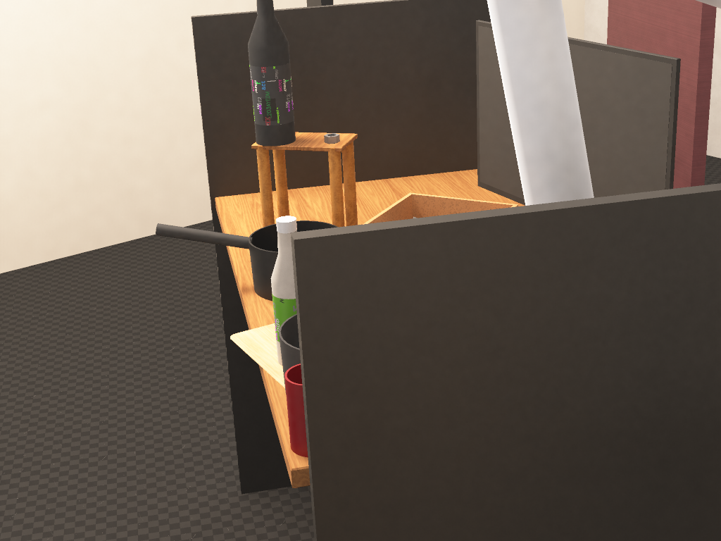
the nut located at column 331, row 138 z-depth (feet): 6.7
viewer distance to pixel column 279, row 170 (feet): 7.1
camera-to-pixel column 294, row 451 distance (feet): 4.7
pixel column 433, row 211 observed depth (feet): 6.2
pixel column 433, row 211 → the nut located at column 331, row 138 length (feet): 0.9
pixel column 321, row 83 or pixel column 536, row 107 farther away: pixel column 321, row 83
